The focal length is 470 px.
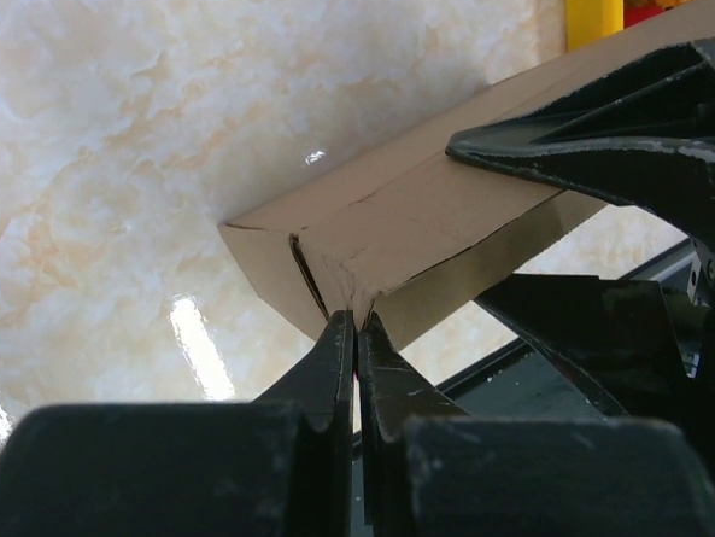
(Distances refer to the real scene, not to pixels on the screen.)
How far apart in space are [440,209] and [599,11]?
348 mm

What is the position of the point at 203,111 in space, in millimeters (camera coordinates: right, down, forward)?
(-105, -107, 317)

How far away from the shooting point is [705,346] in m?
0.144

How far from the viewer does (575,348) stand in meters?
0.172

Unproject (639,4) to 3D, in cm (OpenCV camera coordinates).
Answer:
(24.5, -22.9, 40.3)

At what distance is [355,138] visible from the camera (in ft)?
1.189

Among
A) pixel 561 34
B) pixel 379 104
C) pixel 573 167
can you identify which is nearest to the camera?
pixel 573 167

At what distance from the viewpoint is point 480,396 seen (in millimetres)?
434

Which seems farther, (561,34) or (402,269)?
(561,34)

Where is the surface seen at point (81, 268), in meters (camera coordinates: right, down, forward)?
(-0.177, 0.000, 0.298)

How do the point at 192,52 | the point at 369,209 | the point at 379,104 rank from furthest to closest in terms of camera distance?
the point at 379,104 → the point at 192,52 → the point at 369,209

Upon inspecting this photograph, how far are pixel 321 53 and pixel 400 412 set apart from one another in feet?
1.075

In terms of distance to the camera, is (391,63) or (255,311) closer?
(255,311)

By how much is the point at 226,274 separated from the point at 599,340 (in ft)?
0.803

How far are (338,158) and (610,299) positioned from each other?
0.747 feet

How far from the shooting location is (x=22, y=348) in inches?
11.39

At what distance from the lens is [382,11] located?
36.1cm

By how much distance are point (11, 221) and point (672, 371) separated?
1.129 ft

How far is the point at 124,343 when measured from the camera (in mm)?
312

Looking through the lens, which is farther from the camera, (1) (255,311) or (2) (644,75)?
(1) (255,311)

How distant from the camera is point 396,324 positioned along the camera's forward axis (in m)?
0.177

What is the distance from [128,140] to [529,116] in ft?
0.822

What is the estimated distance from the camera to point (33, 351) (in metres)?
0.292
